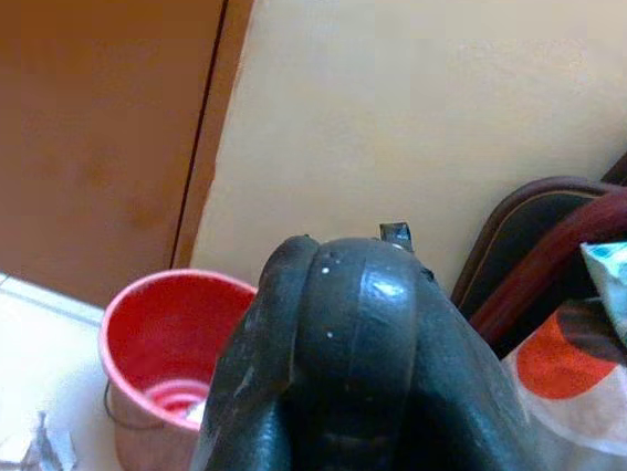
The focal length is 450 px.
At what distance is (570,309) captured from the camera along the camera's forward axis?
53.4 centimetres

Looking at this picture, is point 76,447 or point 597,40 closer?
point 597,40

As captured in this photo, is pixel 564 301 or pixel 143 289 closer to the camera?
pixel 564 301

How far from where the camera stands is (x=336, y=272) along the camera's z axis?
6.3 cm

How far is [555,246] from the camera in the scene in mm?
551

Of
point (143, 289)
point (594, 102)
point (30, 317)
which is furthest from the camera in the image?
point (30, 317)

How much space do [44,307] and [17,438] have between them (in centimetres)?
26.1

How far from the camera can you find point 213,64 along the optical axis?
24.31 inches

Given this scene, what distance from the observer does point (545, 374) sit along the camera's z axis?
1.721 ft

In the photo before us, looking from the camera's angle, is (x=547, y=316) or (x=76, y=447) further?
(x=76, y=447)

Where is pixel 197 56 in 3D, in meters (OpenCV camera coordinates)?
(-0.161, -0.249, 0.616)

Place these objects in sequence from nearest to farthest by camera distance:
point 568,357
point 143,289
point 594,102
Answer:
1. point 568,357
2. point 594,102
3. point 143,289

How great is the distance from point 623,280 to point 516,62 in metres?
0.28

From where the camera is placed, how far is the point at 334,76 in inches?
23.74

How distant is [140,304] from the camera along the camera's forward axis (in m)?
0.70

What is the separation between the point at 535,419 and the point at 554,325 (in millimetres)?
110

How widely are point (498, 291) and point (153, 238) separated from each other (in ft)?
1.90

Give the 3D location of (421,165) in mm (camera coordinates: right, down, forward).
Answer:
(157, -102, 650)

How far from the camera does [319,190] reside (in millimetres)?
703

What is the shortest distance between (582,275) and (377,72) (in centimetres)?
35.7

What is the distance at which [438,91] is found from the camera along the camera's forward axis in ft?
1.94

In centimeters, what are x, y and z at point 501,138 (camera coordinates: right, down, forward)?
(25.6, -13.2, 61.2)

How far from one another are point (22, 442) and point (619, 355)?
2.765 ft
